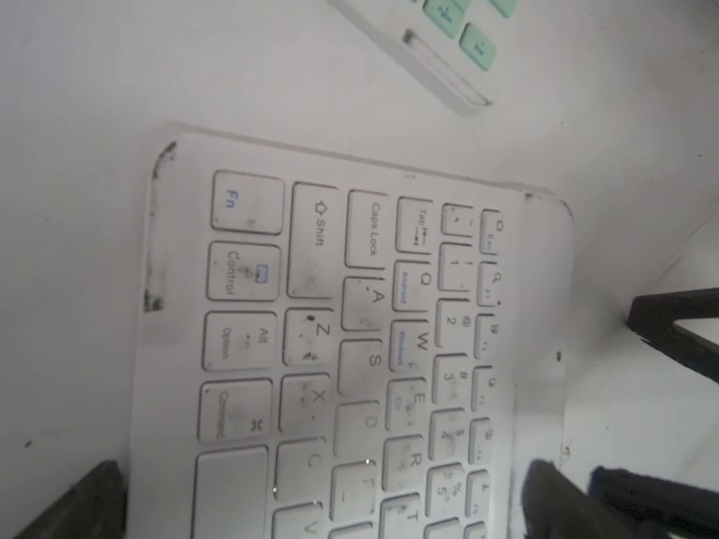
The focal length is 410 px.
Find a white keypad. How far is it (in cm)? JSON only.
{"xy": [248, 197], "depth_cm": 10.2}
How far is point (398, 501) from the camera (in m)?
0.122
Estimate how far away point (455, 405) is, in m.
0.131
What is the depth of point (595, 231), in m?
0.164
